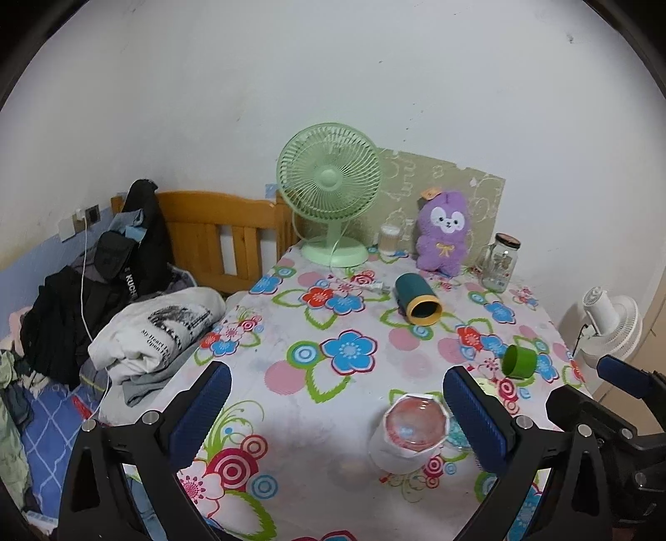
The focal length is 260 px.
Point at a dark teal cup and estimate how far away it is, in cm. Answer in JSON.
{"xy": [416, 298], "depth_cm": 42.1}
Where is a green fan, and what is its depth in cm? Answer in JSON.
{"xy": [330, 187], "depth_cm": 47.2}
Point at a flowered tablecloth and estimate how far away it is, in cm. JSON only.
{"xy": [325, 374], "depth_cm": 33.5}
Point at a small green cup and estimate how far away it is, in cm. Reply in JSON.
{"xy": [520, 362], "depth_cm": 30.7}
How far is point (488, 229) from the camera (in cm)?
63.5
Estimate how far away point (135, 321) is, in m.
0.446
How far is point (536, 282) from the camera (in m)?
0.663
